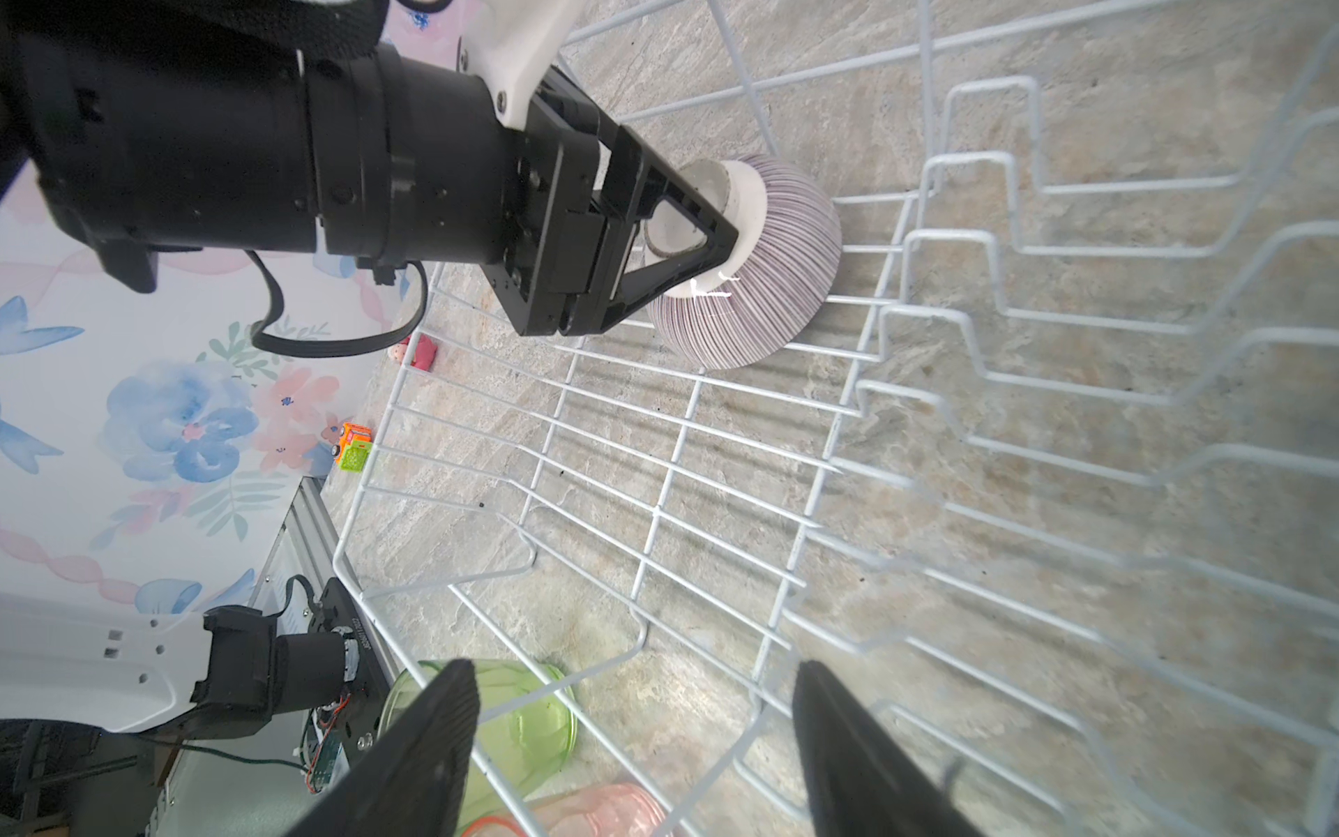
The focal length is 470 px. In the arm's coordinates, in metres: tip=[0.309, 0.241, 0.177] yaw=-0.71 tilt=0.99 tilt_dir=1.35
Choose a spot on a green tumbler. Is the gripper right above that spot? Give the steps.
Green tumbler: pixel (527, 739)
Going straight down, the gripper lands at: (835, 639)
Error right in the image ≈ -0.164 m
Error up in the image ≈ -0.050 m
Image right, in the arm's axes = (cos(yaw), sin(yaw)) = (cos(-0.71), sin(-0.71)) = (0.758, -0.652)
Image up, in the arm's axes = (-sin(yaw), cos(yaw)) = (0.652, 0.758)
Move = error right × image right + error up × image up = -0.164 × (0.758, -0.652) + (-0.050) × (0.652, 0.758) = (-0.157, 0.069) m
New position = tip + move = (0.309, 0.241) + (-0.157, 0.069) = (0.152, 0.310) m
Length of the move = √((-0.157)² + 0.069²) = 0.171 m
Lined up (within 0.02 m)? 0.171 ≥ 0.02, so no
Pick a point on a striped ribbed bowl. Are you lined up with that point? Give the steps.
Striped ribbed bowl: pixel (722, 333)
Going straight down, the gripper lands at: (835, 639)
Error right in the image ≈ -0.022 m
Error up in the image ≈ 0.137 m
Image right, in the arm's axes = (cos(yaw), sin(yaw)) = (cos(-0.71), sin(-0.71)) = (0.758, -0.652)
Image up, in the arm's axes = (-sin(yaw), cos(yaw)) = (0.652, 0.758)
Move = error right × image right + error up × image up = -0.022 × (0.758, -0.652) + 0.137 × (0.652, 0.758) = (0.073, 0.118) m
New position = tip + move = (0.309, 0.241) + (0.073, 0.118) = (0.382, 0.359) m
Length of the move = √(0.073² + 0.118²) = 0.139 m
Lined up (within 0.02 m)? 0.139 ≥ 0.02, so no
